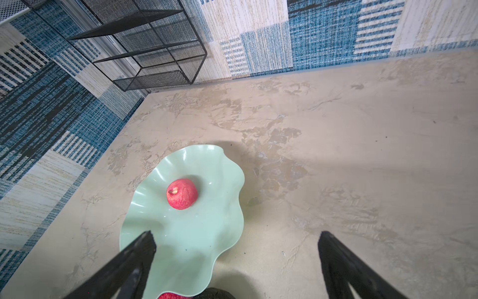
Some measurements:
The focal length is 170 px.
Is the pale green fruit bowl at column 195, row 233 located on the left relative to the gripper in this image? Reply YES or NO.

YES

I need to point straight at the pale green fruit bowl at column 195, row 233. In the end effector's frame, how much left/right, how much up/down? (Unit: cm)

It's 7.2 cm to the left and 17.7 cm down.

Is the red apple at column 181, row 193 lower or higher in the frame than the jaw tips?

In the frame, the red apple at column 181, row 193 appears higher than the jaw tips.

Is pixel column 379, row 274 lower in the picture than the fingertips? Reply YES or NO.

YES.

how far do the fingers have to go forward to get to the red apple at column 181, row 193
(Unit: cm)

Something like 17.8 cm.

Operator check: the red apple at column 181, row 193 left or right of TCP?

It's left for the red apple at column 181, row 193.

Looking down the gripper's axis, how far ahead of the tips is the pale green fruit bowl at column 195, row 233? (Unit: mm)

Close to 144 mm.

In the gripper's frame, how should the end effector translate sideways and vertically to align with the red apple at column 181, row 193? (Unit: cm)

In the gripper's frame, pointing the fingers straight at the red apple at column 181, row 193 calls for a shift of 9.7 cm to the left and 12.1 cm down.

